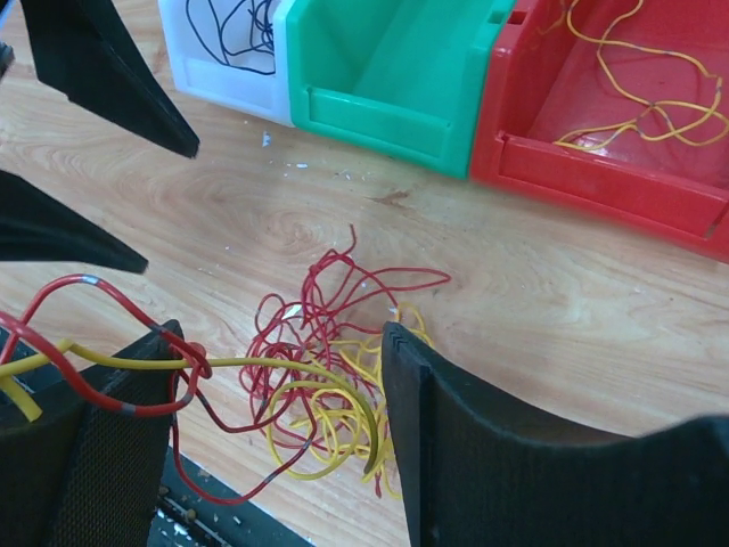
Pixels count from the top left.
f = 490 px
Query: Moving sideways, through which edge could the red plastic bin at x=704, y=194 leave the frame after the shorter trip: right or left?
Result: Right.
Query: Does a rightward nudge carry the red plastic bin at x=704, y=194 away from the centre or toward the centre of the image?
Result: Away from the centre.
